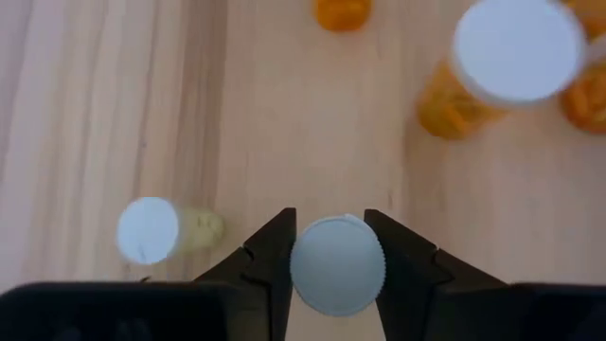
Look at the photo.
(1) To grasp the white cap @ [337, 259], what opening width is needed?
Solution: ~1.0 inches
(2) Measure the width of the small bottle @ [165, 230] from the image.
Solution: ~0.8 inches
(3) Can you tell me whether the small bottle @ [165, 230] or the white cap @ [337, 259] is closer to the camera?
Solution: the white cap
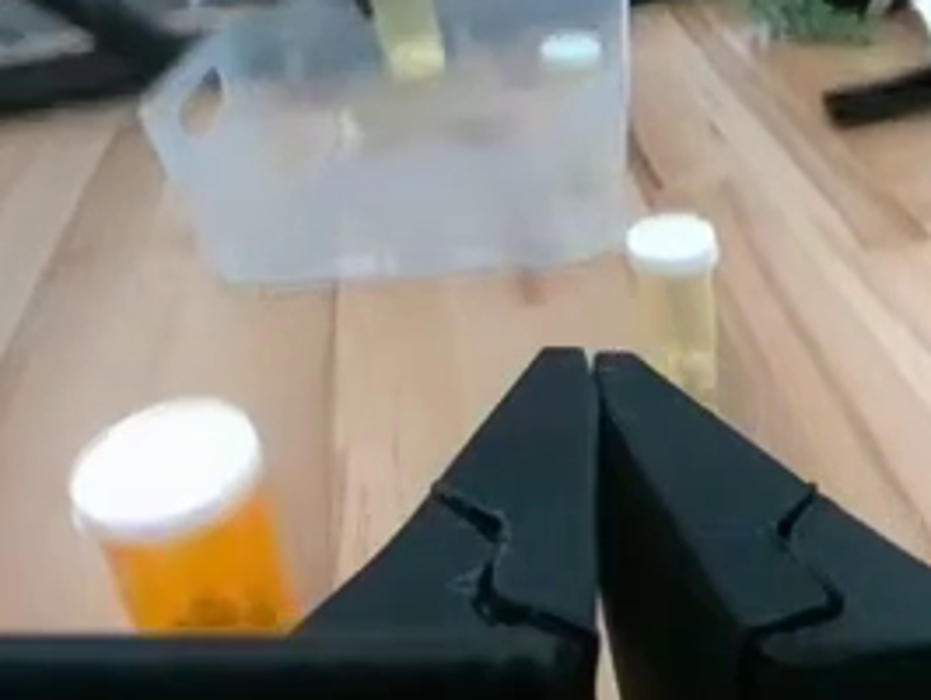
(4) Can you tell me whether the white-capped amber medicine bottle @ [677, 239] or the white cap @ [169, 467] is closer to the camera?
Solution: the white cap
